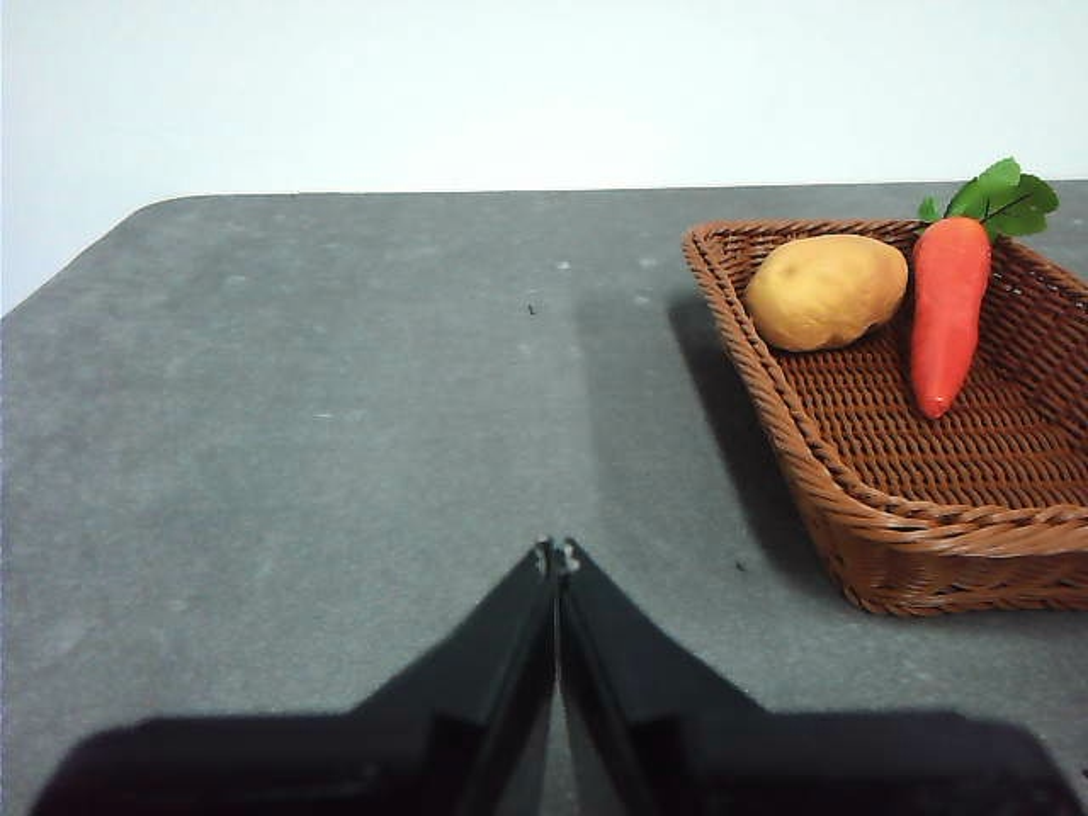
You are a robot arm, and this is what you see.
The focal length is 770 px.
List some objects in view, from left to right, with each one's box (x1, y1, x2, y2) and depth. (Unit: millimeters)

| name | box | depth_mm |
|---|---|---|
| brown wicker basket | [683, 221, 1088, 615] | 324 |
| yellow potato | [745, 235, 908, 352] | 404 |
| red carrot | [911, 216, 991, 418] | 420 |

